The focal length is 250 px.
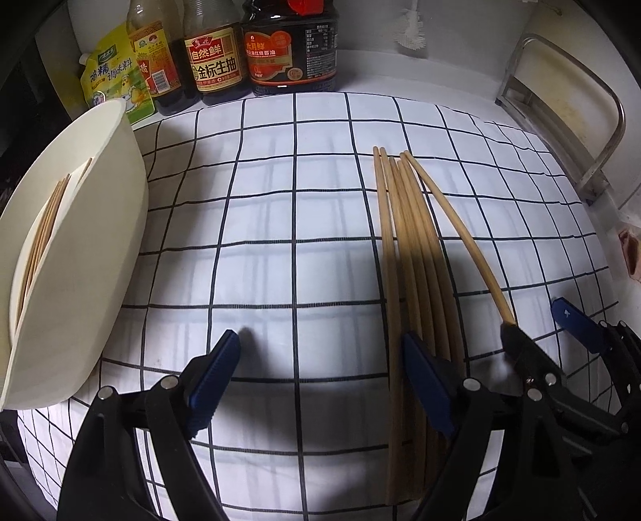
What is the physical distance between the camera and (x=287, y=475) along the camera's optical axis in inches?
3.57

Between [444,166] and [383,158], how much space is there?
2.12 inches

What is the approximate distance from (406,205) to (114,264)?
0.186 meters

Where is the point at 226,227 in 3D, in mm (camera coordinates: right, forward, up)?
(-60, 149, 27)

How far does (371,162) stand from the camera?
173 millimetres

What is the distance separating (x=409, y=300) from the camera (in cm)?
12.8

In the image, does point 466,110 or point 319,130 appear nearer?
point 319,130

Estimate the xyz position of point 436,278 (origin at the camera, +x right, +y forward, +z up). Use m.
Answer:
(0.069, 0.133, -0.006)

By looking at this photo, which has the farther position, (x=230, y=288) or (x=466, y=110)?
(x=466, y=110)

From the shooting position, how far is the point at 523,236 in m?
0.147

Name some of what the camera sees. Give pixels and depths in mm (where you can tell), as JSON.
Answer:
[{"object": "checked cloth", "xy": [281, 225], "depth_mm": 149}, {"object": "yellow seasoning pouch", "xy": [112, 76]}, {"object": "cream tub", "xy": [76, 257]}]

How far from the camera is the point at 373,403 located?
108 mm

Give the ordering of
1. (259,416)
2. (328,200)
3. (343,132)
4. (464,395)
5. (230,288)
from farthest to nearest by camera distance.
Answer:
(343,132) > (328,200) > (230,288) > (259,416) > (464,395)

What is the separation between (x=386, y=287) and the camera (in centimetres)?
13.2

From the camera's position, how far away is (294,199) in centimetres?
15.7

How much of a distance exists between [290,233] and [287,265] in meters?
0.021

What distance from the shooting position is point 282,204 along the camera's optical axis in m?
0.156
